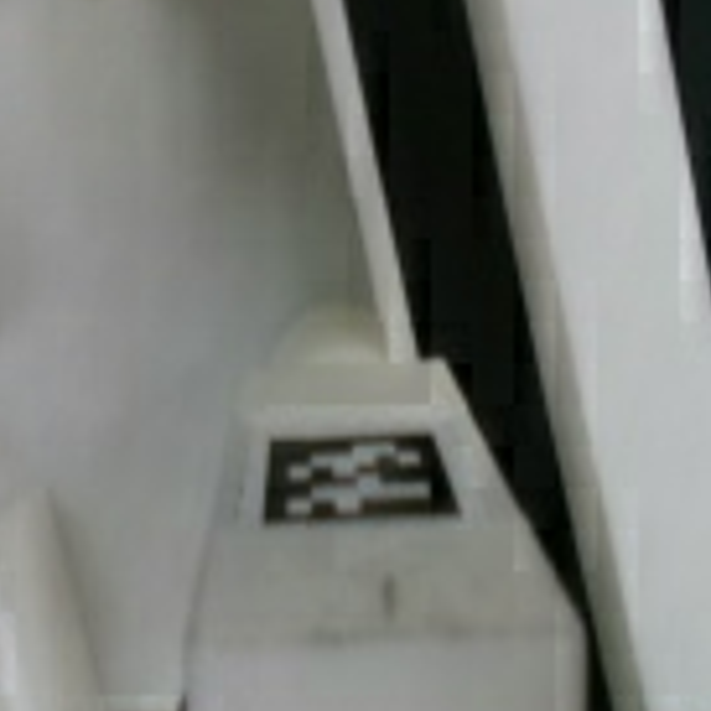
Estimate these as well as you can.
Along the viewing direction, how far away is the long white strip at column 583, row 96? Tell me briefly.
Looks like 117 mm.
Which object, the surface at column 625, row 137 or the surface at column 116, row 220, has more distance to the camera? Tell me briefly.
Probably the surface at column 116, row 220.
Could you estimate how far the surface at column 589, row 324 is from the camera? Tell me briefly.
Somewhere near 120 mm.
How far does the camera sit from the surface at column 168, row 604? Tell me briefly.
About 149 mm.
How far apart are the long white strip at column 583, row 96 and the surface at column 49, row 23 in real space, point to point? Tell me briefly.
Approximately 87 mm.
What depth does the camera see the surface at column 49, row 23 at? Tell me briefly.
About 138 mm from the camera.
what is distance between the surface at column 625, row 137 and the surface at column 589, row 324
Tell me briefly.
It comes to 16 mm.
